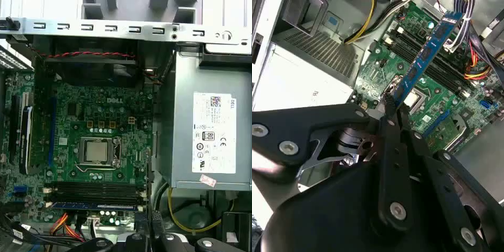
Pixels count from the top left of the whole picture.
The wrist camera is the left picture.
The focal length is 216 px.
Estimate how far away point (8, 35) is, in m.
0.204
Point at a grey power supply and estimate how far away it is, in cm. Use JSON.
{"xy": [213, 130], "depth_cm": 20.8}
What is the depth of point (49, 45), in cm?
21.1
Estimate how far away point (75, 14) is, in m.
0.368
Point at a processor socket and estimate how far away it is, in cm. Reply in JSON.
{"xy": [95, 151], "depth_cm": 34.1}
